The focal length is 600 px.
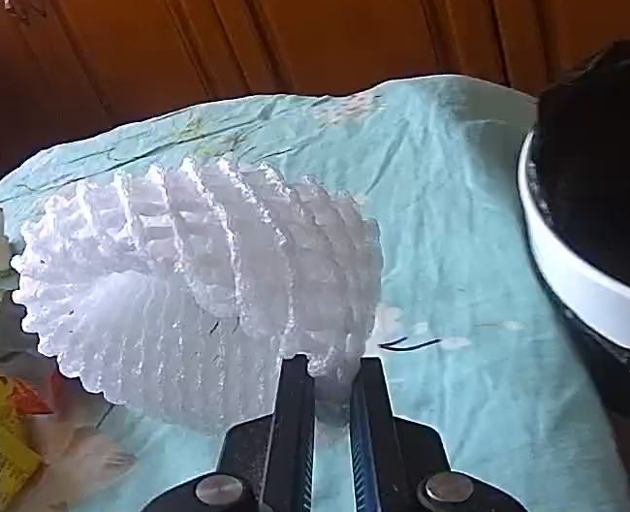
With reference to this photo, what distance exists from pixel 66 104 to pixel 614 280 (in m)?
1.304

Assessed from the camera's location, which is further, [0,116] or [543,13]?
[0,116]

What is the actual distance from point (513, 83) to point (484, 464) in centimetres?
77.4

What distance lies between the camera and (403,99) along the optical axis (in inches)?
15.51

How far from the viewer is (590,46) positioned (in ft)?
2.460

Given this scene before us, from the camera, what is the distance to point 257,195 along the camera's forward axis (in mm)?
131

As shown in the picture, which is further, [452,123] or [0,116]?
[0,116]

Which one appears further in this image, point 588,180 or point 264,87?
point 264,87

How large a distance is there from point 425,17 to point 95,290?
80.1 centimetres

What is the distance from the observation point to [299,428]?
93 mm

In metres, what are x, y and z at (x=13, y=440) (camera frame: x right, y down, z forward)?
(-0.138, 0.087, 0.241)

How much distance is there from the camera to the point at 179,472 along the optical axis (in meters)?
0.226

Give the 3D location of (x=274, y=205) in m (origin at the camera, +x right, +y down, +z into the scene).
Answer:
(-0.009, -0.011, 0.129)

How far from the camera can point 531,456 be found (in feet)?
0.598

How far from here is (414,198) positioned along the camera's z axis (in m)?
0.313

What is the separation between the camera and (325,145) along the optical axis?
0.387 meters

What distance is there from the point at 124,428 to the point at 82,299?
5.44 inches

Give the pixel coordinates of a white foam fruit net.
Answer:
(196,291)
